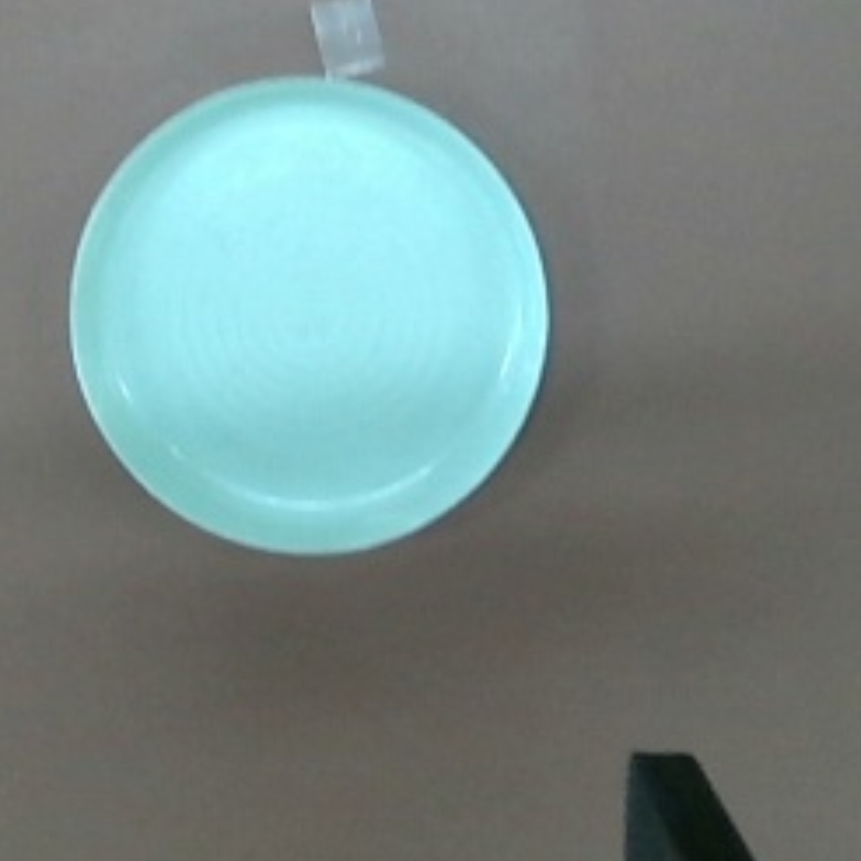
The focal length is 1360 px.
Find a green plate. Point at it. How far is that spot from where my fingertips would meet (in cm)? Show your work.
Where the fingertips would meet: at (226, 787), depth: about 16.4 cm
Green plate: at (313, 295), depth: about 53.2 cm
Ahead = object depth - fingertip depth = 53.2 - 16.4 = 36.8 cm
Right of the fingertips: about 1.1 cm
Down from the fingertips: about -5.4 cm
Distance = sqrt(ahead^2 + right^2 + down^2) = sqrt(36.8^2 + 1.1^2 + (-5.4)^2) = 37.2 cm
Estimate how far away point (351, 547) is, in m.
0.536
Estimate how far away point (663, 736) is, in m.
0.542
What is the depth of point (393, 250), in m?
0.527
